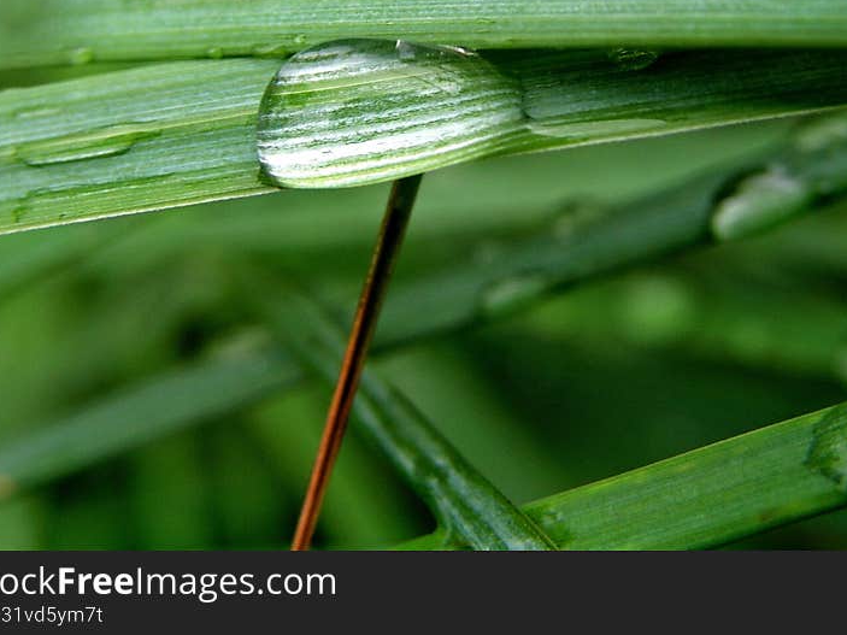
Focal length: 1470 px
The straight-line distance between the thin brown stem seen at (357, 352) and the small water bead seen at (380, 113) is 0.01m.
